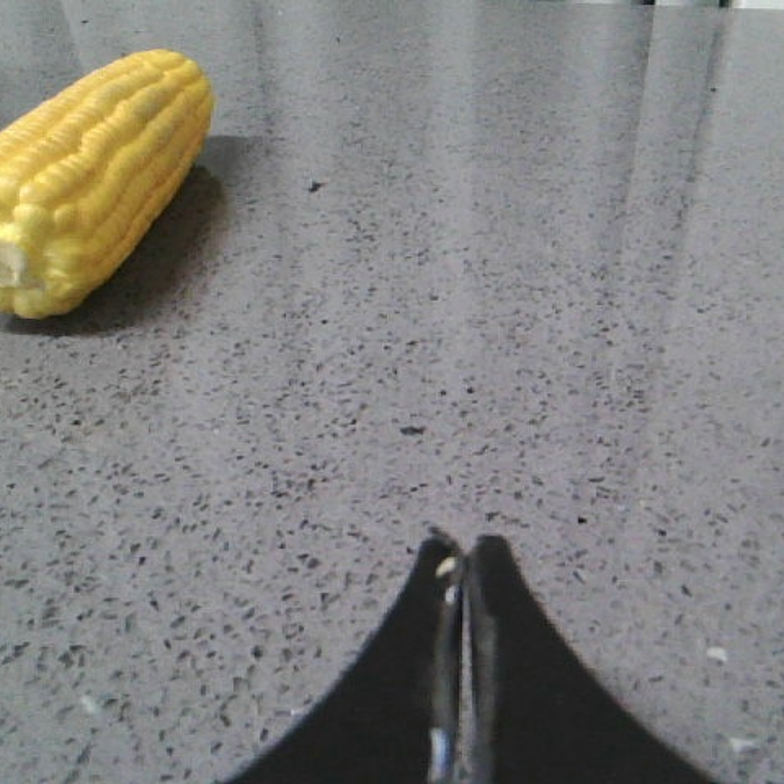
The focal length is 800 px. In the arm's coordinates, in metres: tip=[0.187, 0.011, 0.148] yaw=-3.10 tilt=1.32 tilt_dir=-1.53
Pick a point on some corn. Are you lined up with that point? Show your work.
Corn: pixel (77, 182)
Where the gripper would land if lowered vertically: (470, 748)
Offset right in the image ~ -0.105 m
Offset up in the image ~ 0.138 m
Image right, in the arm's axes = (cos(yaw), sin(yaw)) = (cos(-3.10), sin(-3.10)) = (-0.999, -0.042)
Image up, in the arm's axes = (-sin(yaw), cos(yaw)) = (0.042, -0.999)
Move = offset right * image right + offset up * image up = -0.105 * (-0.999, -0.042) + 0.138 * (0.042, -0.999) = (0.111, -0.133) m
Goal = tip + move = (0.187, 0.011) + (0.111, -0.133) = (0.298, -0.122) m
Length of the move = sqrt(0.111**2 + (-0.133)**2) = 0.173 m
Lined up (within 0.02 m)? 0.173 >= 0.02, so no
